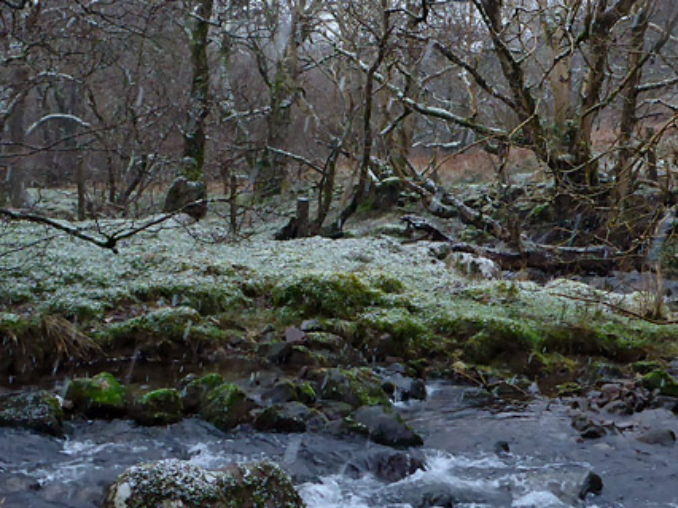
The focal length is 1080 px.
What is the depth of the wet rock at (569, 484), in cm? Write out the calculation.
Edge pixels: (545, 486), (603, 480)
True size ≈ 35.4 cm
Apparent size = √((603 − 545)² + (486 − 480)²) = 58 px
Depth = focal length × true size ÷ apparent size = 1080 × 35.4 ÷ 58 = 659.2 cm
